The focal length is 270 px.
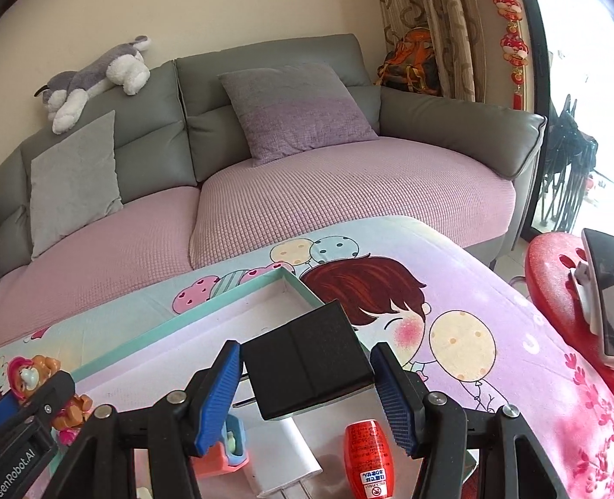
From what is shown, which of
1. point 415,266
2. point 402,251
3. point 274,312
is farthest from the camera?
point 402,251

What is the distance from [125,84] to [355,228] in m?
0.944

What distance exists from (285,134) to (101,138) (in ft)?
2.000

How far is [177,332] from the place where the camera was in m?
0.217

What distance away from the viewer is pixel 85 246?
0.472 meters

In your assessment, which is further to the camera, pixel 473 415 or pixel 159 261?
pixel 159 261

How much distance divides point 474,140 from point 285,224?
606 millimetres

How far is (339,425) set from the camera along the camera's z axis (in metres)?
0.146

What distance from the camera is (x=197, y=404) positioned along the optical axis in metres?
0.066

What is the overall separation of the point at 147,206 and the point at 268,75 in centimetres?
54.5

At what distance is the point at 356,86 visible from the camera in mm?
938

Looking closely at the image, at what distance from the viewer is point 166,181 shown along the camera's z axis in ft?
2.515

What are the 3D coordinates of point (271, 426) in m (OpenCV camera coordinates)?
(-0.021, 0.102, 0.129)

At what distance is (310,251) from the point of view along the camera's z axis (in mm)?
315

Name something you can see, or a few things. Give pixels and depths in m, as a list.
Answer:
- printed label (367,459): 0.111 m
- black plug adapter (308,360): 0.100 m
- white charger (281,459): 0.111 m

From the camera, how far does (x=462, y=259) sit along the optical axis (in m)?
0.267

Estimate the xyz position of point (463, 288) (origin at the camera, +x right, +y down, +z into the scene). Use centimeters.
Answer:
(15.2, 3.5, 22.4)

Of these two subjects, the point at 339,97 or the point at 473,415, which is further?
the point at 339,97
